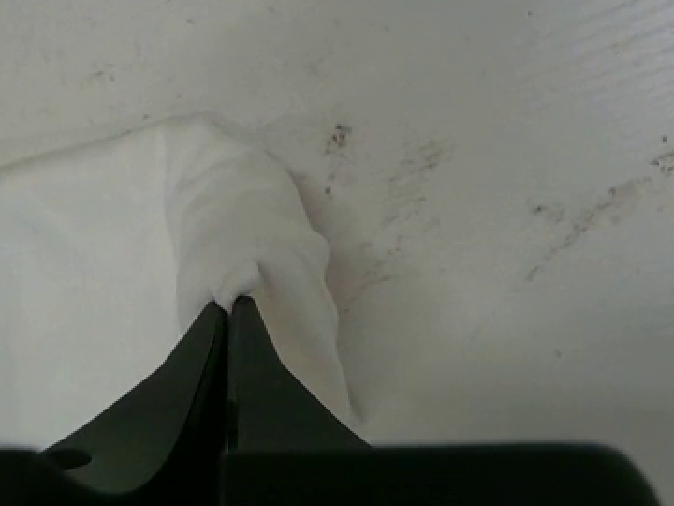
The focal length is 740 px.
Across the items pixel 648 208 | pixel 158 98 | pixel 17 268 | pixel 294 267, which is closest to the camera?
pixel 648 208

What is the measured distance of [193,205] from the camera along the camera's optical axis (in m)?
0.256

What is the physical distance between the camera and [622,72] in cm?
20.3

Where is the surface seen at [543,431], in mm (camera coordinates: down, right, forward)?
(51, 59, 222)

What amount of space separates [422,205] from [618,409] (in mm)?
79

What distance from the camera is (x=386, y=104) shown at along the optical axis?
0.773ft

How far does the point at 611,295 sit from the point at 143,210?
16.8cm

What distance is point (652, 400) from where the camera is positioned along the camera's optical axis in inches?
8.17

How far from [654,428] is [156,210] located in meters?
0.180

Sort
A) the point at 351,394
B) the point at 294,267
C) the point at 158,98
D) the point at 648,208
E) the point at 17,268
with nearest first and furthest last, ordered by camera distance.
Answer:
the point at 648,208 < the point at 294,267 < the point at 351,394 < the point at 158,98 < the point at 17,268

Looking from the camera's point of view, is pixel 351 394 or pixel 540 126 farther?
pixel 351 394

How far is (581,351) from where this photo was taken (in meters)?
0.215

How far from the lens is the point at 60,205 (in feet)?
0.975

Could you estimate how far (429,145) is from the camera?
230mm

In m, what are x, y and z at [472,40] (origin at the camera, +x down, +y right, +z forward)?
(-0.063, 0.040, 0.221)

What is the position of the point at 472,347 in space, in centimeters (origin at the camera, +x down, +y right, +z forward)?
(2.8, 4.0, 23.0)

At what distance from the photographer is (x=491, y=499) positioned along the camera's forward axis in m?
0.034

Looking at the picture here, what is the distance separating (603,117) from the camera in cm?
20.6

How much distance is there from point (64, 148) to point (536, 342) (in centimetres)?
20.7

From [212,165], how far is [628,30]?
0.138m

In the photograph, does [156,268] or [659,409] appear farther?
[156,268]

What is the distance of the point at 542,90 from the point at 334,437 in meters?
0.157

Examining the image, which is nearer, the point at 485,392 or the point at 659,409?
the point at 659,409
